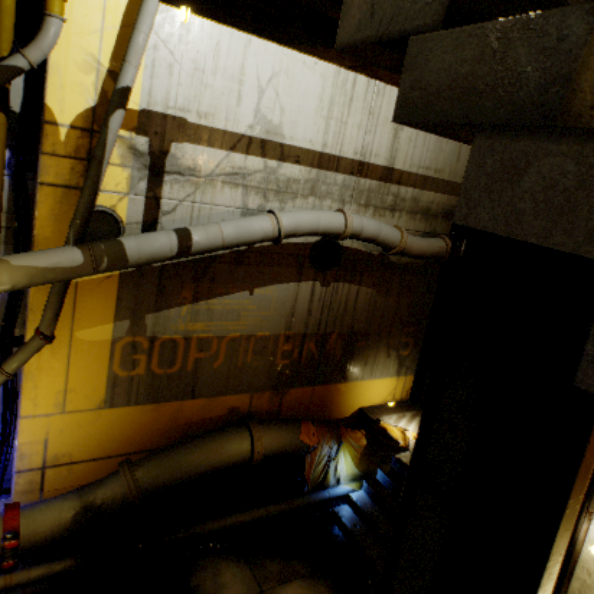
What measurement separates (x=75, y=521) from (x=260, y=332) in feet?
14.8

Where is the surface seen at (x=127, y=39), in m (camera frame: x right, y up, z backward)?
(-2.67, 4.09, -7.11)

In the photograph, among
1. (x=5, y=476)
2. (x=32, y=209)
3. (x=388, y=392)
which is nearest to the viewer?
(x=32, y=209)

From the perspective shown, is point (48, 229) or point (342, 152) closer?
point (48, 229)

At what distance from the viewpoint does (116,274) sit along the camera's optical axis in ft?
27.2

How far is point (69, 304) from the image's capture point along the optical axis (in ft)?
26.6

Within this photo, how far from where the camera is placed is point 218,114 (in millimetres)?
8150

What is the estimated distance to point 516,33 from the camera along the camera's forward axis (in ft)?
3.14

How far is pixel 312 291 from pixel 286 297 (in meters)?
0.66

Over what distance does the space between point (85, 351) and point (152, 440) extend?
244cm

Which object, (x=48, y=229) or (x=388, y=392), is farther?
(x=388, y=392)

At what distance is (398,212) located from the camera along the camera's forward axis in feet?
35.8

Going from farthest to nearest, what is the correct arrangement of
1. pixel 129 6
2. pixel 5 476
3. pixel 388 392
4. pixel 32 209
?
pixel 388 392
pixel 5 476
pixel 32 209
pixel 129 6

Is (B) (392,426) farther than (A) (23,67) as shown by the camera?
Yes

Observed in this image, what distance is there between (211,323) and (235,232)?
2457mm

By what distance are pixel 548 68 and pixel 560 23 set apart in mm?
89

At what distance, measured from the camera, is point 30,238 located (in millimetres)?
7842

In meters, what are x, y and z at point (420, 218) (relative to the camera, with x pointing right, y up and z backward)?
(3.12, 2.01, -11.33)

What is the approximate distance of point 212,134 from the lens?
27.0 ft

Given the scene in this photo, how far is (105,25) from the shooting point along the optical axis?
272 inches

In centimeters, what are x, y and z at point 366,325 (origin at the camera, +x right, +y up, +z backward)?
(178, -66, -1162)

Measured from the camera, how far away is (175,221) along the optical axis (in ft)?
27.7

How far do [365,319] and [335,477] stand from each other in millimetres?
3696
